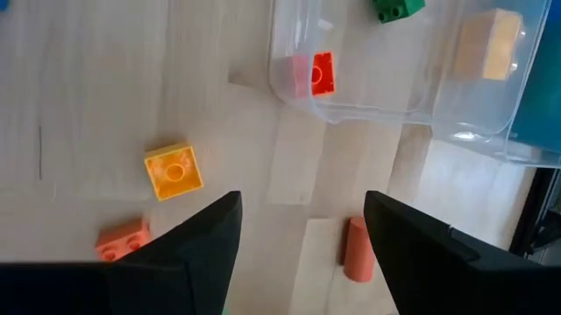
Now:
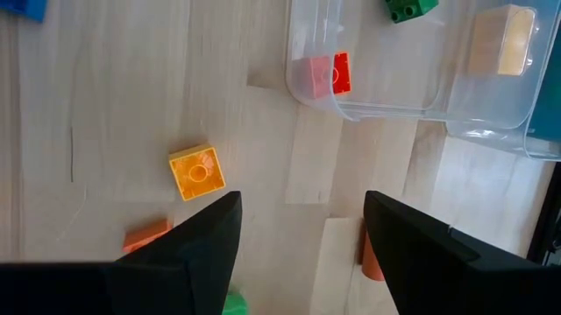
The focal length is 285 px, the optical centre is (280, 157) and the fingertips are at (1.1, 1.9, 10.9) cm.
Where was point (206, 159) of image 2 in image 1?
[183, 158]
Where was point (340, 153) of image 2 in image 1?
[323, 154]
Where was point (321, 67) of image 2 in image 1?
[303, 67]
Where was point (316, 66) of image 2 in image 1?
[298, 66]
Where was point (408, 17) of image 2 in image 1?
[395, 17]
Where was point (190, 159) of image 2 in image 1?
[167, 158]
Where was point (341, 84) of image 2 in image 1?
[324, 84]
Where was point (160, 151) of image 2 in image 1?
[136, 150]
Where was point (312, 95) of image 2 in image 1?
[294, 95]
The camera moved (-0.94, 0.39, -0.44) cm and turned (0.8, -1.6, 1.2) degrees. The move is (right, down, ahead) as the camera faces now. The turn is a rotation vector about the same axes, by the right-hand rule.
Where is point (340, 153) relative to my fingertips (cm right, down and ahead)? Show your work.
Same point in image 1: (323, 154)
Lens distortion: small
With the camera's turn undone = (323, 154) rotated by (-0.8, 1.6, -1.2) degrees = (331, 157)
Parallax in x = 331 - 340 = -9 px, too small to triangulate
Depth by eye ≈ 27.0 cm
Right of the camera = (x - centre x) * depth / focal length = (340 - 280) * 27.0 / 285 = 5.7 cm
Down from the camera = (y - centre y) * depth / focal length = (153 - 157) * 27.0 / 285 = -0.4 cm
Offset = (right, down, depth) - fingertips = (5.7, -0.4, 27.0) - (1.1, 1.9, 10.9) = (4.6, -2.3, 16.1) cm
Would the fingertips close on that exact spot? no
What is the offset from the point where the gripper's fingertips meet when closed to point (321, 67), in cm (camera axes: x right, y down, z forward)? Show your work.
Same point in image 1: (303, 67)
Lens distortion: small
With the camera's turn undone = (303, 67) rotated by (-0.8, 1.6, -1.2) degrees = (309, 71)
Parallax in x = 309 - 321 = -12 px
Pixels from centre = 309 - 280 = 29 px
Depth = (focal length * move right - pixels from centre * move ahead) / parallax = (285 * (-0.94) - 29 * (-0.44)) / (-12) = (-267.9 - (-12.76)) / (-12) = -255.14 / (-12) = 21.3 cm
Right of the camera = (x - centre x) * depth / focal length = (321 - 280) * 21.3 / 285 = 3.1 cm
Down from the camera = (y - centre y) * depth / focal length = (67 - 157) * 21.3 / 285 = -6.7 cm
Offset = (right, down, depth) - fingertips = (3.1, -6.7, 21.3) - (1.1, 1.9, 10.9) = (2.0, -8.6, 10.4) cm
Would the fingertips close on that exact spot? no
